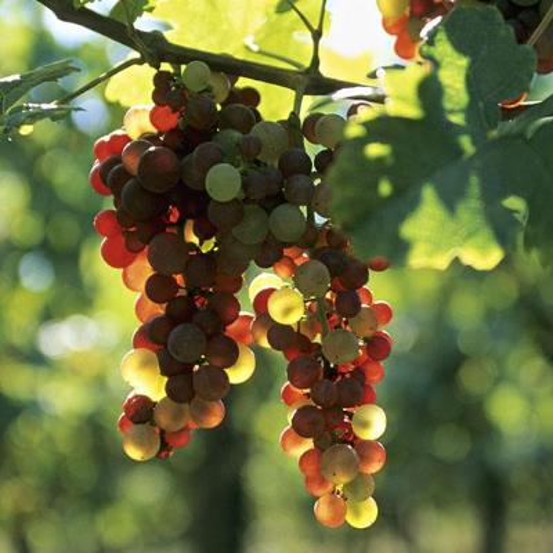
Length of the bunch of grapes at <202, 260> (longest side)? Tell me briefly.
19.9 cm end to end.
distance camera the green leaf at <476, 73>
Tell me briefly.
Approximately 68.4 cm.
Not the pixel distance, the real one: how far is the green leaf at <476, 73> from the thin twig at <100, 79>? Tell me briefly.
About 18.6 cm.
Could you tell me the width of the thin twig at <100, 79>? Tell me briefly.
Somewhere near 0.3 cm.
